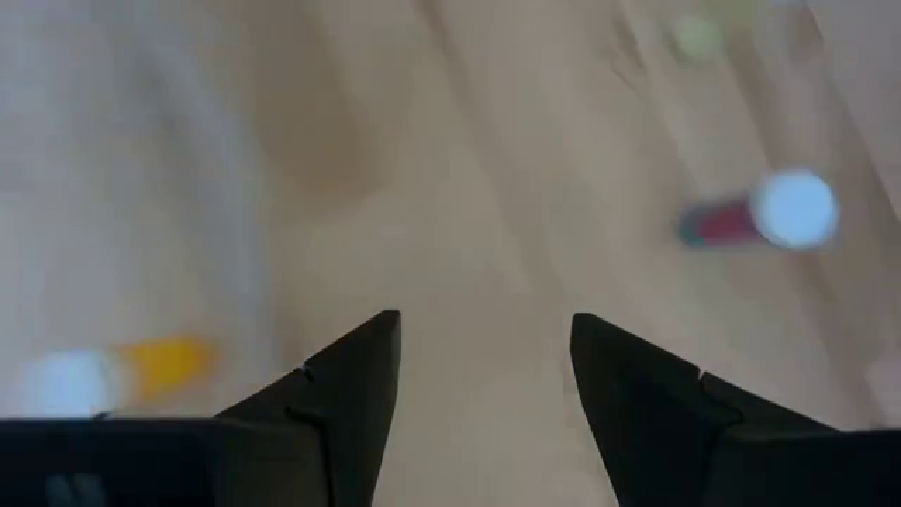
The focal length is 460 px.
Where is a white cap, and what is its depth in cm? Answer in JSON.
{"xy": [793, 202], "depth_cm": 15.7}
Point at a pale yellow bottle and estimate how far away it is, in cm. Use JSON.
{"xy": [86, 382], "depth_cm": 13.7}
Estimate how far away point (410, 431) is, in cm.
20.5
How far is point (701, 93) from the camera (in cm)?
22.4
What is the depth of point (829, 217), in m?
0.157
